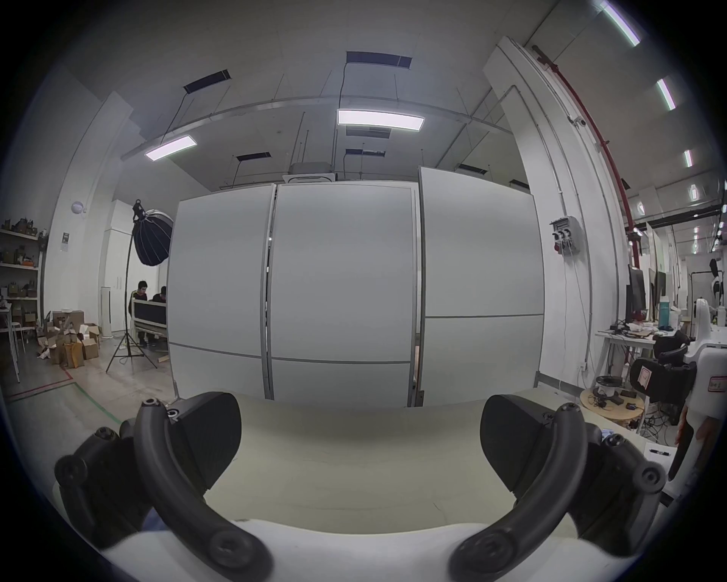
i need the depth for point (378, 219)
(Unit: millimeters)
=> Around 1368 mm.
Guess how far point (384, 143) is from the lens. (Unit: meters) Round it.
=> Approximately 5.33 m.
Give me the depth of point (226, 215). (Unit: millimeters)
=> Somewhere near 1313 mm.
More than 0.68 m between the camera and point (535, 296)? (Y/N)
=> Y
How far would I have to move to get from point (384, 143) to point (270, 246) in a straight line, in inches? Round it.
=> It's about 229 in.
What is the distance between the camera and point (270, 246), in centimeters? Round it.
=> 134 cm.
